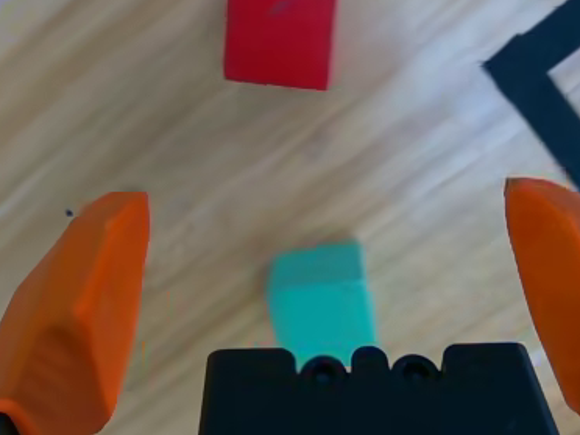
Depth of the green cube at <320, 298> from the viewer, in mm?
254 mm
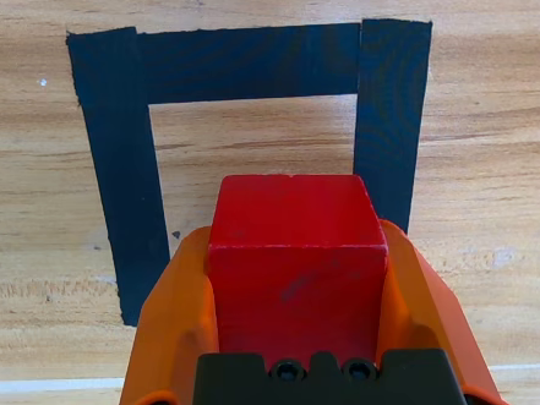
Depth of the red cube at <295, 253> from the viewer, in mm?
107 mm
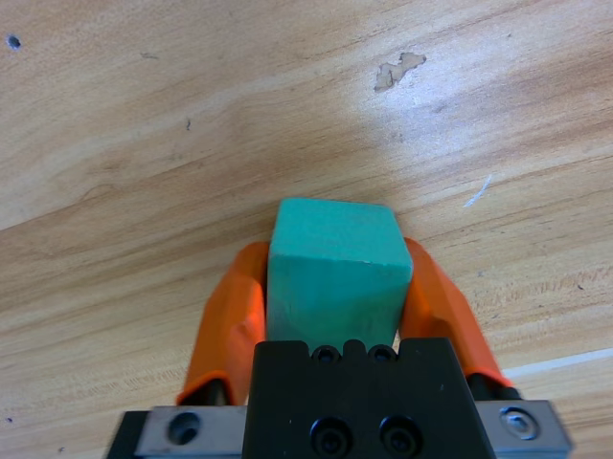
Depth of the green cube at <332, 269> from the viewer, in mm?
107 mm
